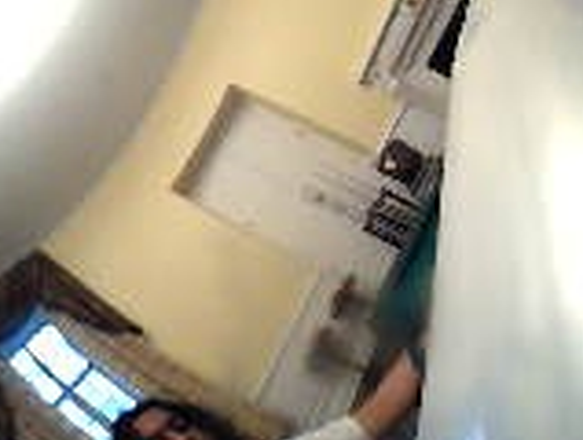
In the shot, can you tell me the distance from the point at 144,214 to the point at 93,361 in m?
1.562

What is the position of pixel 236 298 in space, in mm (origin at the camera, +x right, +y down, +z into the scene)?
(-530, 766, 2706)

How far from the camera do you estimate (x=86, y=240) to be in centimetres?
264.4

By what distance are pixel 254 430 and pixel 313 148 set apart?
3006 mm

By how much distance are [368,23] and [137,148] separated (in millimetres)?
3100

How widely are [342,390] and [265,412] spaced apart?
74.0 centimetres

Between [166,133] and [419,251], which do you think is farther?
[166,133]

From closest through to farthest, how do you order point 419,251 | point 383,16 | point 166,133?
1. point 419,251
2. point 383,16
3. point 166,133

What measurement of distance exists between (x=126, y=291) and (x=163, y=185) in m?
1.247

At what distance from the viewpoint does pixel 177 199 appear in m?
3.062

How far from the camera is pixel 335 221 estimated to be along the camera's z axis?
10.375 feet

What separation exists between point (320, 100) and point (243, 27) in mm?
1256

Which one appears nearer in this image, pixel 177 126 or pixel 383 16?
pixel 383 16

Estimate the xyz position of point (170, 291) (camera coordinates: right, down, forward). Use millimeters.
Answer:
(-1158, 705, 2614)

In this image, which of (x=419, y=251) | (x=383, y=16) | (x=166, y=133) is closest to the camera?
(x=419, y=251)

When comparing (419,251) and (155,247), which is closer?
(419,251)

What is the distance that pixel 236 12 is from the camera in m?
2.696

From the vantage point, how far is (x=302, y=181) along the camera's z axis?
3.275m

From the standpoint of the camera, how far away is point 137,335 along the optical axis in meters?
2.314

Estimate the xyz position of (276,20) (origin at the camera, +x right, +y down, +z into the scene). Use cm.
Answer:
(-19.4, -220.6, 267.2)

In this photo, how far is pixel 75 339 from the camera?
202.8 centimetres

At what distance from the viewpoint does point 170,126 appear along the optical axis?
11.150 feet

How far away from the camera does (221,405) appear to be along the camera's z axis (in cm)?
210.3
